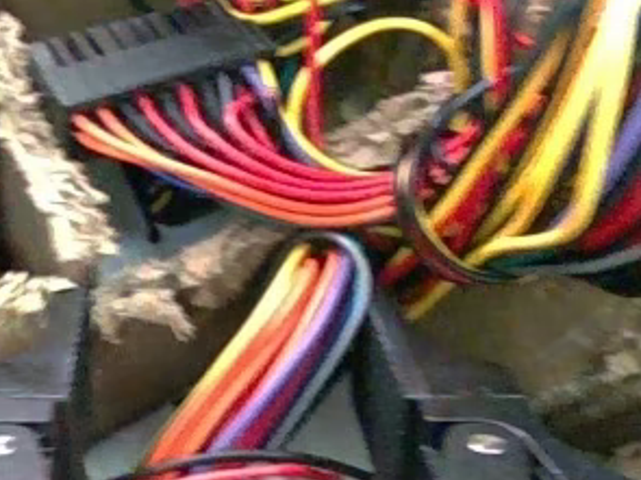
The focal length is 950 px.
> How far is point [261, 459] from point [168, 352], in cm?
Somewhere around 3.6 cm.
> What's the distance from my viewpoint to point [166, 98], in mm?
I'd say 166 mm.
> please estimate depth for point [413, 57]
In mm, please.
Point [413, 57] sits about 195 mm away.
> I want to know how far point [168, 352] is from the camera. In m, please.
It's about 0.175 m away.
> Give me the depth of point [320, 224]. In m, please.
Its depth is about 0.164 m.
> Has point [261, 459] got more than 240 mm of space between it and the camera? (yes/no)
no
